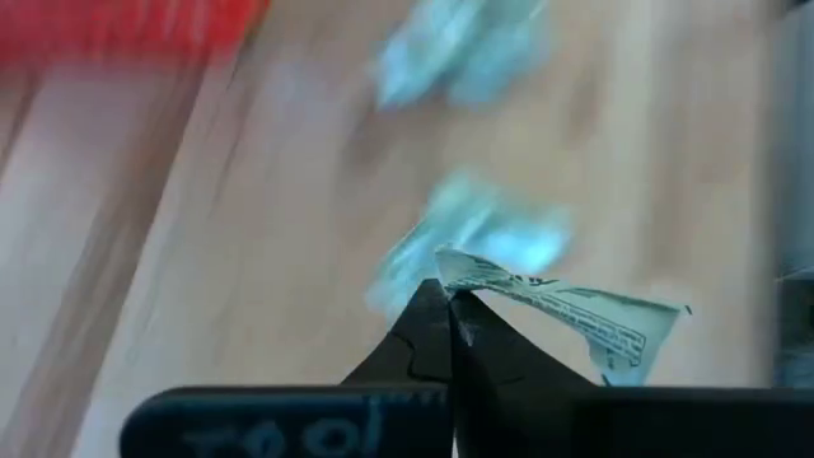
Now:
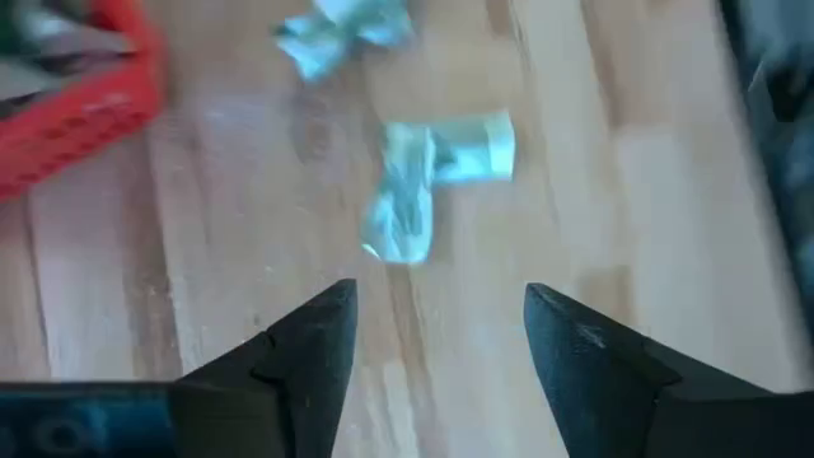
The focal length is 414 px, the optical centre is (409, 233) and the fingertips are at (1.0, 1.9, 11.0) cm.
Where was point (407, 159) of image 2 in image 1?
[456, 208]
